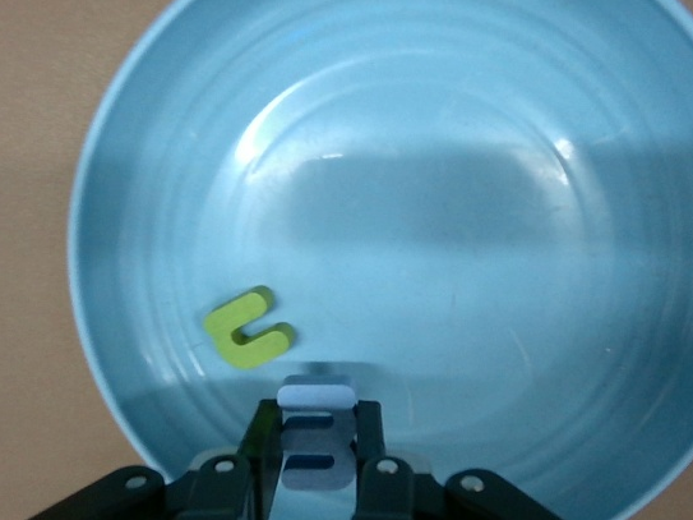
camera to point column 400, row 284 distance pls
Give it in centimetres. Format: JSON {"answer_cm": 16.2}
Find a green letter and give the pixel. Format: JSON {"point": [227, 323]}
From the camera, how far is the glossy blue plate at pixel column 447, row 179, in centimetres? Format: JSON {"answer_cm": 15.5}
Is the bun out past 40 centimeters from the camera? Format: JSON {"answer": null}
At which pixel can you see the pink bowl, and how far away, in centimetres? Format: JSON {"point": null, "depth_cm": null}
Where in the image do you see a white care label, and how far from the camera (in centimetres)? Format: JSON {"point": null, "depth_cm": null}
At which pixel can you see the pale-blue letter, and how far away, in centimetres? Format: JSON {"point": [314, 435], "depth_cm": 15.0}
